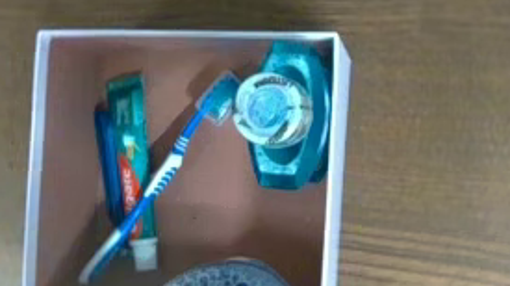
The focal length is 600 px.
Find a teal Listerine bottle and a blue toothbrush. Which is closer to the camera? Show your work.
Teal Listerine bottle: pixel (282, 99), depth ≈ 26.0 cm
Blue toothbrush: pixel (216, 103), depth ≈ 43.1 cm
Depths: 26.0 < 43.1
Answer: teal Listerine bottle
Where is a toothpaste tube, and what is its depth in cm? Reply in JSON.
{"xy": [125, 86], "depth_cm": 46.0}
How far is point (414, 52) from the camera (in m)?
0.414
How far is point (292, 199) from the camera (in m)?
0.433
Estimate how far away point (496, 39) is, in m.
0.401
